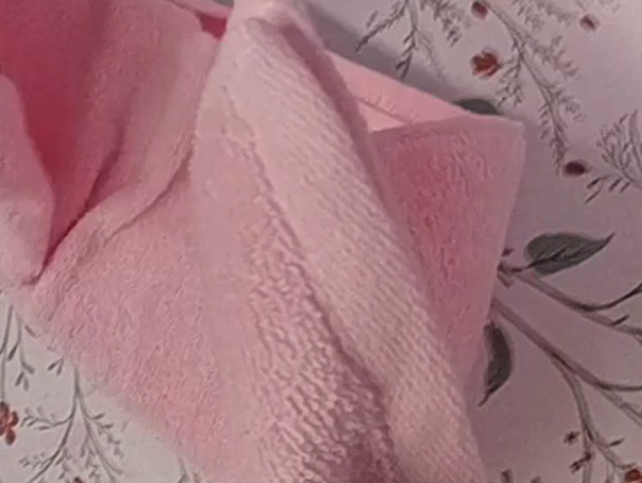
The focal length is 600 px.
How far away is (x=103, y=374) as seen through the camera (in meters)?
0.23

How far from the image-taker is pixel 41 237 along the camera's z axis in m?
0.23

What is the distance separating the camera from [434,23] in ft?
0.74

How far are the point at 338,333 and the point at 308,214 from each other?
0.02 metres

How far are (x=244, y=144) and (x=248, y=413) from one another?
0.140 feet

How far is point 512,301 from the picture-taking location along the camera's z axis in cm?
20.4

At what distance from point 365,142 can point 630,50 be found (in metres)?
0.17

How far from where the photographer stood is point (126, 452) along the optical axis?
225 millimetres

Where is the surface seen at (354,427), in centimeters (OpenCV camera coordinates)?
(0.5, 2.9, 9.1)

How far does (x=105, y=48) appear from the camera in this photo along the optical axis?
237 millimetres

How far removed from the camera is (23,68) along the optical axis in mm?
224

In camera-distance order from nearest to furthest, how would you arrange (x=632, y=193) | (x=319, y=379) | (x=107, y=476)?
(x=319, y=379) → (x=632, y=193) → (x=107, y=476)

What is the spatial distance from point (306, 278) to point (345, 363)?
1.4 centimetres

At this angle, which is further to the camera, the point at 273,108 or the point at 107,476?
the point at 107,476

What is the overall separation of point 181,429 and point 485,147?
0.505 ft

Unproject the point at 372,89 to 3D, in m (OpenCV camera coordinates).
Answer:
(0.020, -0.058, 0.226)

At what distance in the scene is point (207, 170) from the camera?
0.319 feet

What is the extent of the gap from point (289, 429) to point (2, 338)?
0.690ft

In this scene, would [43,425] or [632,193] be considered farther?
[43,425]

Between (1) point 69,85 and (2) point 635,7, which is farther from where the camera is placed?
(1) point 69,85

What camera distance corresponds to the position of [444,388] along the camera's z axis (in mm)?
93

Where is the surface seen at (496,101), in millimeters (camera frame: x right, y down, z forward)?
(66, -52, 216)

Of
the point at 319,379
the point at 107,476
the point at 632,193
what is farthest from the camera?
the point at 107,476
